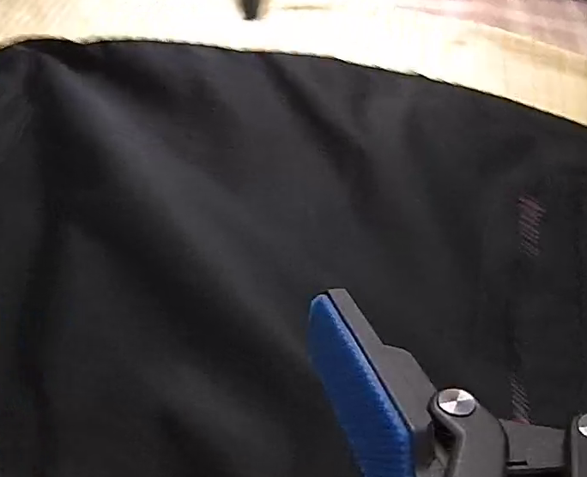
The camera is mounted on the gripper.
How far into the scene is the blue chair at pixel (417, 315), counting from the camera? Not in frame
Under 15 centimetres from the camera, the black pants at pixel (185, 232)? No
